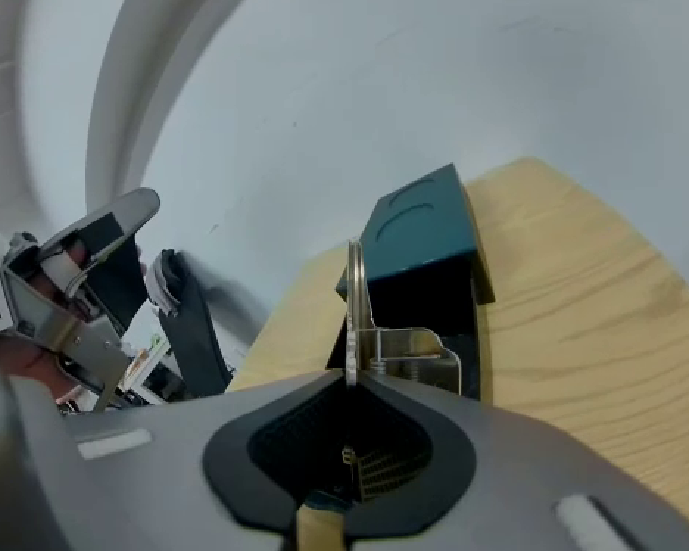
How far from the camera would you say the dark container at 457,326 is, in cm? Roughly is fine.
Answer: 19 centimeters.
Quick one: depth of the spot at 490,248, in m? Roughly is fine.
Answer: 0.23 meters.
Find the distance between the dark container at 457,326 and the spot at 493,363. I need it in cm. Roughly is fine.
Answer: 5 centimeters.
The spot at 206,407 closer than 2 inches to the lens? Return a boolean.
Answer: False
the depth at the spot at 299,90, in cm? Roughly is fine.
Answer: 36 centimeters.
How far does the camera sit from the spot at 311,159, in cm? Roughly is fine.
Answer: 45 centimeters.
